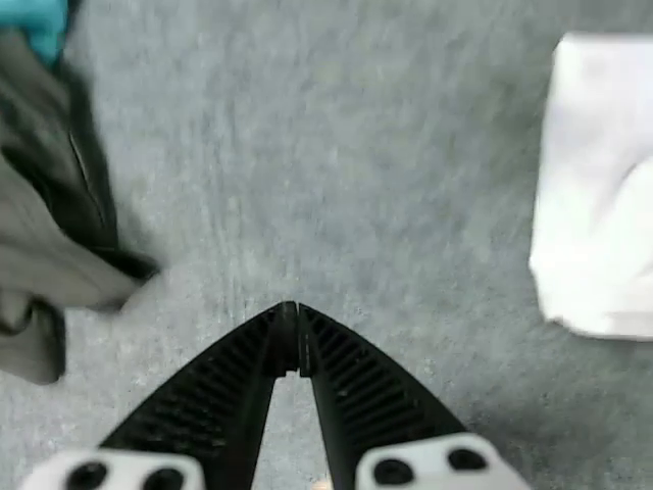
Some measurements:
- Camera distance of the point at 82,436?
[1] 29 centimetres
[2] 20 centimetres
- 1
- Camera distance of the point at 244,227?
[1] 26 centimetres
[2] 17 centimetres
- 1
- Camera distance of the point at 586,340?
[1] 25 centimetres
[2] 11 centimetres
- 1
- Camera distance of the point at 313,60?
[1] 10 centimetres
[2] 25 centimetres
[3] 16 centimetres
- 2
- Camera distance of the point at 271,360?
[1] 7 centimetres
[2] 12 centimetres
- 2
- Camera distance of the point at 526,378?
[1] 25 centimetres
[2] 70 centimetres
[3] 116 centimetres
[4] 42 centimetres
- 1
